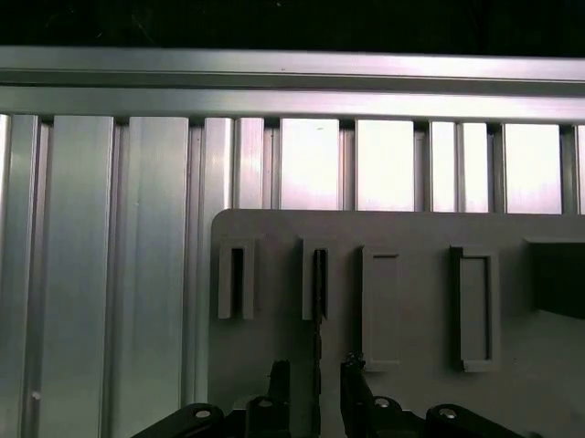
**Question:** How far does the camera sit from the ram at column 319, row 282 in inches? No need to be exact. Tell me briefly.
**Answer:** I'd estimate 6 inches.

**Question:** How far does the camera sit from pixel column 525, row 214 in inches? No need to be exact. Tell me briefly.
**Answer:** I'd estimate 7 inches.

**Question:** How far does the camera sit from pixel column 58, row 137 in inches? No need to be exact. Tell me briefly.
**Answer:** I'd estimate 7 inches.

**Question:** How far does the camera sit from pixel column 293, row 395 in inches? No need to be exact. Tell me briefly.
**Answer:** I'd estimate 7 inches.

**Question:** How far does the camera sit from pixel column 17, row 153 in inches? No need to be exact. Tell me briefly.
**Answer:** I'd estimate 7 inches.

**Question:** How far does the camera sit from pixel column 1, row 331 in inches? No need to be exact. Tell me briefly.
**Answer:** I'd estimate 7 inches.

**Question:** Tell me how far into the scene pixel column 287, row 192 sits, measured from the camera. Use inches. No need to be exact. Tell me briefly.
**Answer:** Pixel column 287, row 192 sits about 7 inches away.

